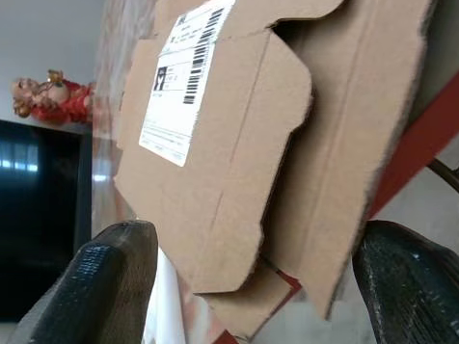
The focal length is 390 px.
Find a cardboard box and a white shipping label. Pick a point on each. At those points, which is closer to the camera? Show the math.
Cardboard box: at (199, 180), depth ~ 16.4 cm
White shipping label: at (183, 63), depth ~ 20.0 cm
Comparison: 16.4 < 20.0
Closer: cardboard box
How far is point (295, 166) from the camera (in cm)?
11.4
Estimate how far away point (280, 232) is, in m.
0.12
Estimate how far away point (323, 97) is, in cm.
10.9
